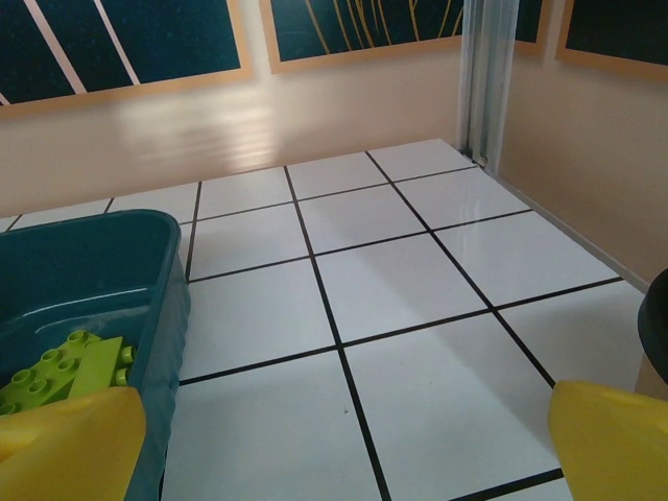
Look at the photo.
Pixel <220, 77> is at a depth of 43.7 centimetres.
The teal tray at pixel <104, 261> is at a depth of 28.8 centimetres.
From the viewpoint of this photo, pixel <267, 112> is 46.6 centimetres away.
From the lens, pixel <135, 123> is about 44.3 centimetres away.
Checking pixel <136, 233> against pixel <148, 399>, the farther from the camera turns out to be pixel <136, 233>.
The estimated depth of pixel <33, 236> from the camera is 27.3 centimetres.
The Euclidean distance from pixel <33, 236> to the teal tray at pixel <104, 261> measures 4.6 centimetres.
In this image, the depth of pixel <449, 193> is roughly 39.2 centimetres.
